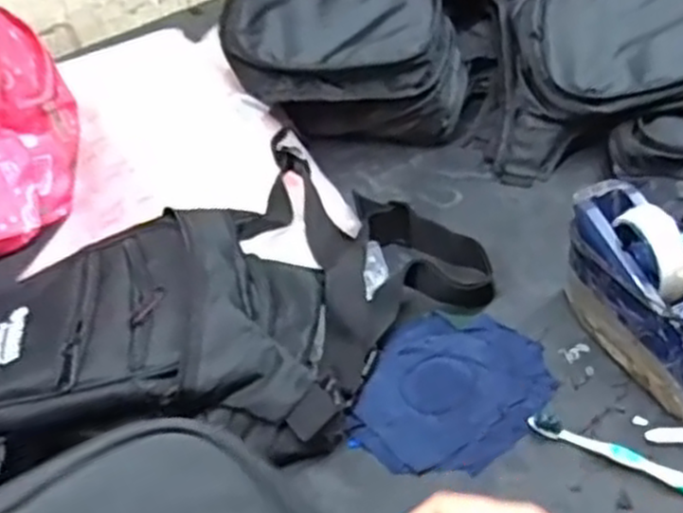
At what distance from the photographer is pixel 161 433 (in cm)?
28.9

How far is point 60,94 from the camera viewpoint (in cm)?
95.4

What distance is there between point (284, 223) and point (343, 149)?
0.189 meters

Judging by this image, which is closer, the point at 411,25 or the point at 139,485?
the point at 139,485

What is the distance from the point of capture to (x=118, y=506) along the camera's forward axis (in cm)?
27.0

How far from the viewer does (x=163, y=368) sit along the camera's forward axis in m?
0.603

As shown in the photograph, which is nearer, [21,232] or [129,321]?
[129,321]

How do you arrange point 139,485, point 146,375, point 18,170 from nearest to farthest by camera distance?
1. point 139,485
2. point 146,375
3. point 18,170

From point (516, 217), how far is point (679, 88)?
229 millimetres

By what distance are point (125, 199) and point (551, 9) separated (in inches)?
19.95

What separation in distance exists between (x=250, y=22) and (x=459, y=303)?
16.21 inches

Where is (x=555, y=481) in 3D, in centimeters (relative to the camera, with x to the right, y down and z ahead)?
(16.5, 17.5, 55.2)

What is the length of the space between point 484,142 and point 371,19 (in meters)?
0.183

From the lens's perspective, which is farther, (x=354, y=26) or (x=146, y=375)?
(x=354, y=26)

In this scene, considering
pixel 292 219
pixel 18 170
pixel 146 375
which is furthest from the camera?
pixel 18 170

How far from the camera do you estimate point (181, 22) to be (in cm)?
133.0

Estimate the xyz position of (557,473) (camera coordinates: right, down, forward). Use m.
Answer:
(0.168, 0.170, 0.555)

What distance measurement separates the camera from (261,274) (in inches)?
28.00

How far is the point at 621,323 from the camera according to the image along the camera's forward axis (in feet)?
1.985

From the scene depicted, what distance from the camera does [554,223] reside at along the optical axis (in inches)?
31.47

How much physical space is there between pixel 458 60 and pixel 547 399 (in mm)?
483

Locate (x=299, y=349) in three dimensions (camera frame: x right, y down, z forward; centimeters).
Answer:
(-3.2, 8.0, 65.0)

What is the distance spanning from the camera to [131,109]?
955 millimetres
